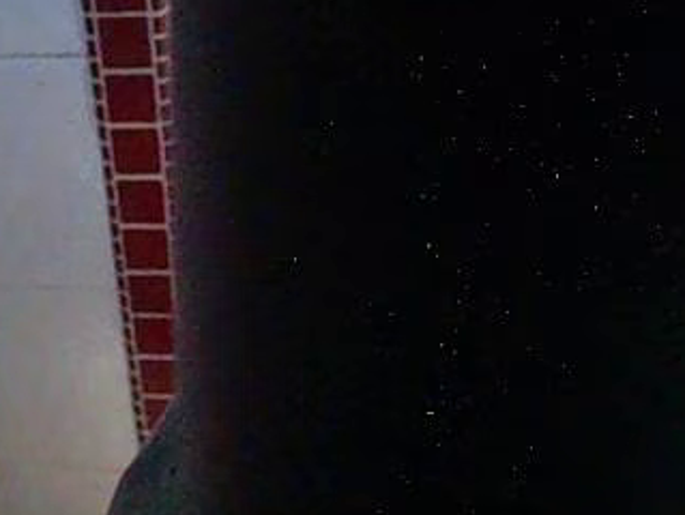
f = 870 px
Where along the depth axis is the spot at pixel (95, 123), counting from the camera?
78 cm
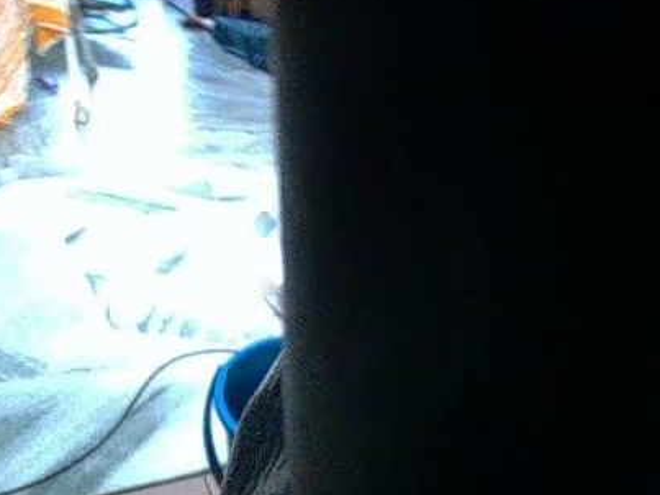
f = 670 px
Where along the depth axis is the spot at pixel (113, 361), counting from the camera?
133 cm
